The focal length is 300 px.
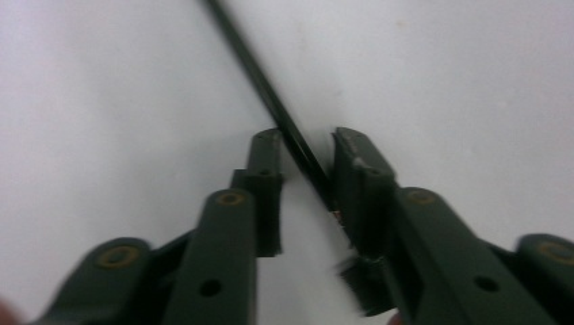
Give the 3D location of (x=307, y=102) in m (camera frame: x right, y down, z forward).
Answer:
(0.008, -0.021, 0.105)

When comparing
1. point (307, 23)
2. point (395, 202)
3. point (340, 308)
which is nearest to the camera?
point (395, 202)

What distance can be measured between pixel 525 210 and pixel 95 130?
0.166 meters

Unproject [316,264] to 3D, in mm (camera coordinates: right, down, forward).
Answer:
(12, 41, 119)

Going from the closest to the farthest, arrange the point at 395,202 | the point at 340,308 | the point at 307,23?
the point at 395,202
the point at 307,23
the point at 340,308

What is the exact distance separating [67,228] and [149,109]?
0.059 m

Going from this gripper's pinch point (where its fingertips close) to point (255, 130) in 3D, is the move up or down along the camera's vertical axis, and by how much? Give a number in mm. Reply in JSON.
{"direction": "up", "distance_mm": 18}

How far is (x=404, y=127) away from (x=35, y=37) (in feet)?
0.434

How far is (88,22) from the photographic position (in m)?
0.099

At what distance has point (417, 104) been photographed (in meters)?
0.106

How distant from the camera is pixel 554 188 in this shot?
11.2cm

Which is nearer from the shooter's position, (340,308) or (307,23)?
(307,23)

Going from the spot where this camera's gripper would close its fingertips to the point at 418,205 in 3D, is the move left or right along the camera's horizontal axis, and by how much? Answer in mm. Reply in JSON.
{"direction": "right", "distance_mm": 20}

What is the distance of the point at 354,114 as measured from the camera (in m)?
0.106

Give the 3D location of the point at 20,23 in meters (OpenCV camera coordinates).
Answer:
(-0.090, -0.047, 0.099)

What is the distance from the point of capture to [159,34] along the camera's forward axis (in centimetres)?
10.0

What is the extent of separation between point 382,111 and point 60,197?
126mm

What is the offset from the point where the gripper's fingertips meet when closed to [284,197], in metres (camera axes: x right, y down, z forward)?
(-0.009, 0.007, 0.000)

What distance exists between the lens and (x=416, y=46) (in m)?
0.101

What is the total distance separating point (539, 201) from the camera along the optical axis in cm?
11.3

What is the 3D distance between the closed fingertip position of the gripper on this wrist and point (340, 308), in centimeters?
5.7

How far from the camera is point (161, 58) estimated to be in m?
0.101

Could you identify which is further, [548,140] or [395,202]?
[548,140]

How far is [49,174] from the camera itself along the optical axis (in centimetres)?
11.0

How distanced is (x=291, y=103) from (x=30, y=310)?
0.138 meters

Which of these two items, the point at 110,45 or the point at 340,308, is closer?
the point at 110,45

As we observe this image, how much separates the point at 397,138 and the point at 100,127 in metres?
0.108
